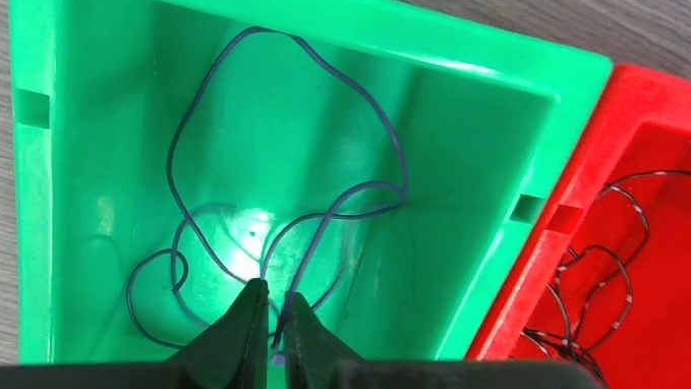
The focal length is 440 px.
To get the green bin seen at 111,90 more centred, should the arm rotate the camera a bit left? yes
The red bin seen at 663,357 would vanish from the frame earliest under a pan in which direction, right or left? left
